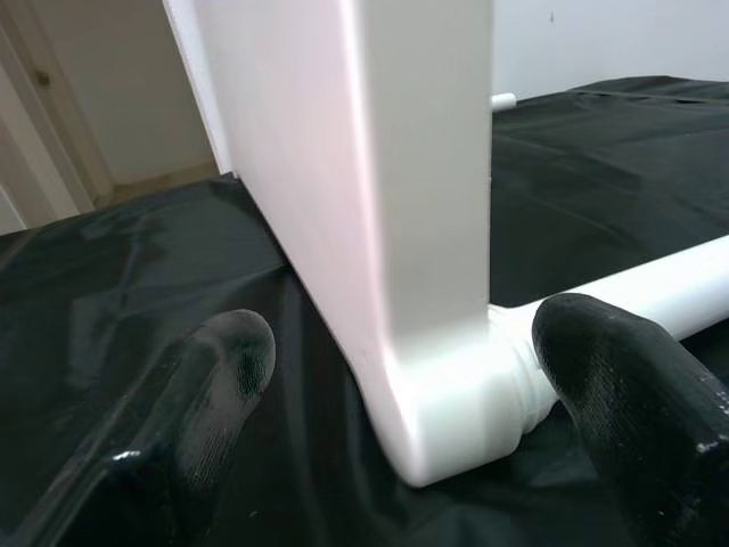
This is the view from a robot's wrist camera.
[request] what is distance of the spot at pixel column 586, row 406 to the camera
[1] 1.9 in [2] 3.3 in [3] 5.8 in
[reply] [2]
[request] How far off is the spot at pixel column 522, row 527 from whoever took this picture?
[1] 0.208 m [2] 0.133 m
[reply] [2]
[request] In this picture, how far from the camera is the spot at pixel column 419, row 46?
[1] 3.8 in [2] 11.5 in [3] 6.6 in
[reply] [1]
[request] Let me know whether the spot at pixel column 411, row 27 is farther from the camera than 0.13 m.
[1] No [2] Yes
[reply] [1]
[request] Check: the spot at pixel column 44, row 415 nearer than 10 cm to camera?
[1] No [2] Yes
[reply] [1]
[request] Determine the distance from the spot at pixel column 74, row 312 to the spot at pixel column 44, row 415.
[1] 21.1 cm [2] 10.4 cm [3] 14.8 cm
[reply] [2]
